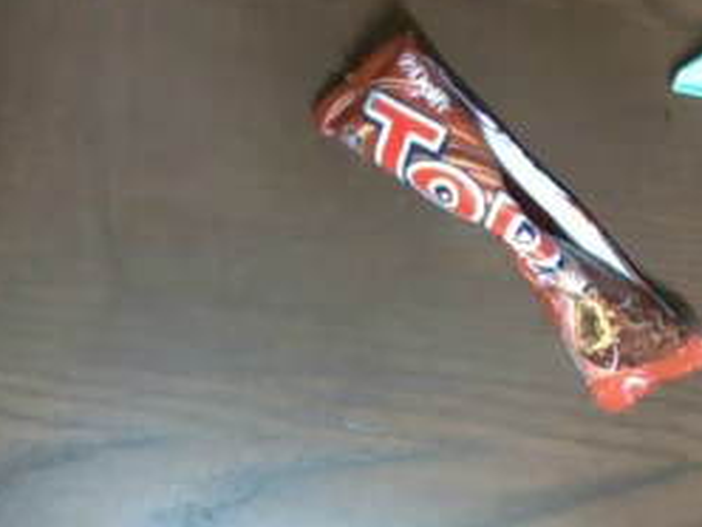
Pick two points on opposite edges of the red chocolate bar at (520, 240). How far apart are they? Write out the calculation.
Real span ≈ 16.6 cm
Edges: (357, 69), (656, 383)
Span in the image = √((656 - 357)² + (383 - 69)²) = 434 px
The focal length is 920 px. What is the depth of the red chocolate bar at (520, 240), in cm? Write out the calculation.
Distance = focal length · real span / span in the image = 920 · 16.6 / 434 = 35.2 cm
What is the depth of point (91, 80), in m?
0.345
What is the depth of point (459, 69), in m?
0.367
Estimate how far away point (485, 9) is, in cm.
36.8
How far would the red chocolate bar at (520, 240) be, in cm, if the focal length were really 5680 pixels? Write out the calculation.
Distance = focal length · real span / span in the image = 5680 · 16.6 / 434 = 217.3 cm
